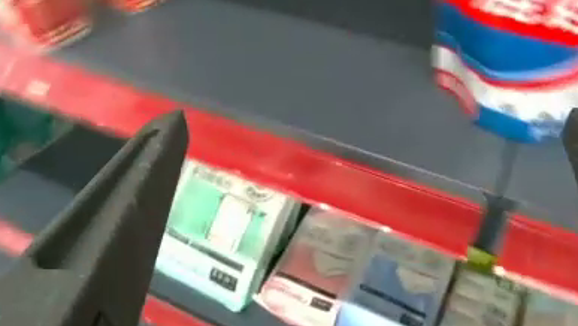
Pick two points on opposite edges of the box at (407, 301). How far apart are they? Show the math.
Actual span ~ 11.6 cm
Opposite edges: (357, 279), (438, 316)
Apparent span = sqrt((438 - 357)**2 + (316 - 279)**2) = 89 px
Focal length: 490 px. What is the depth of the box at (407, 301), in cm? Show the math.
Depth = focal length * actual span / apparent span = 490 * 11.6 / 89 = 63.9 cm
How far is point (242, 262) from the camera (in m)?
0.691
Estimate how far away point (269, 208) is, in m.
0.695
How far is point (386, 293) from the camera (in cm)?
66.4
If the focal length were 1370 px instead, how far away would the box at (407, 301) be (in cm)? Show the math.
Depth = focal length * actual span / apparent span = 1370 * 11.6 / 89 = 178.6 cm
